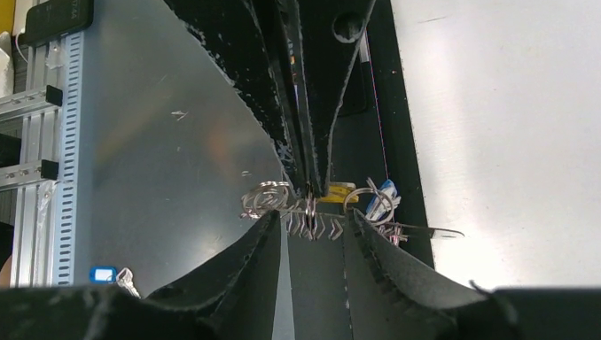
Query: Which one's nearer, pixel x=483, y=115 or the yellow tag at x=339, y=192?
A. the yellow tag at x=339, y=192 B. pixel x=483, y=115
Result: A.
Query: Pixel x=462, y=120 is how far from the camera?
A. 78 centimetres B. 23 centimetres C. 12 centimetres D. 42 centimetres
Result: D.
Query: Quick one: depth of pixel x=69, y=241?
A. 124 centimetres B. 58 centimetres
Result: B.
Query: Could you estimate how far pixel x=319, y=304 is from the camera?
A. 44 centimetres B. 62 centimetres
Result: A.
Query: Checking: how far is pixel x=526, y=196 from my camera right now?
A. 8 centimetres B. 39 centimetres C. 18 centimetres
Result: B.
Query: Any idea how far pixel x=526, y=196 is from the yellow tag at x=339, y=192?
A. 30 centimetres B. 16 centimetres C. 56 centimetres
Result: A.
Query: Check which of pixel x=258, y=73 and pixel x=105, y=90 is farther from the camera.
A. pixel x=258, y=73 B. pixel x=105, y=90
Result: B.
